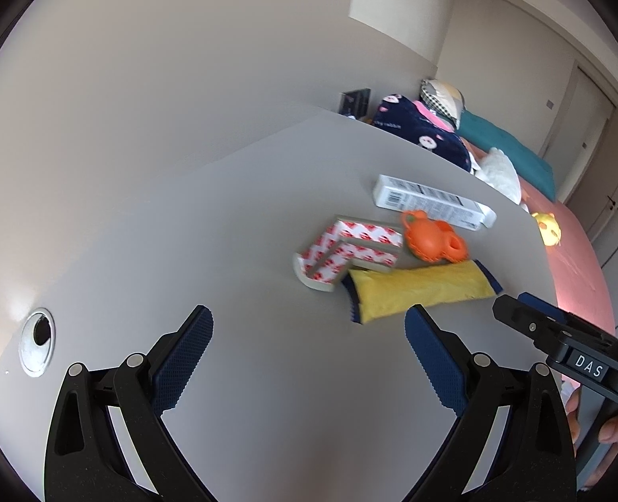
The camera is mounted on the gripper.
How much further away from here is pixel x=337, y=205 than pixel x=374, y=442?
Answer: 13.5 cm
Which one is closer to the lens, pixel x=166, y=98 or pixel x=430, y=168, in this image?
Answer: pixel x=166, y=98
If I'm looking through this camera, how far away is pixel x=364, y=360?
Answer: 14.8 cm
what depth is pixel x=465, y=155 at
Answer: 52.2 cm
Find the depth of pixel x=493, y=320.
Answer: 17.7 cm
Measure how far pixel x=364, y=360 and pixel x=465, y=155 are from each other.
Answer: 62.7 cm
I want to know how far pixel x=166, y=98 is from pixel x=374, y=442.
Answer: 31.4 cm
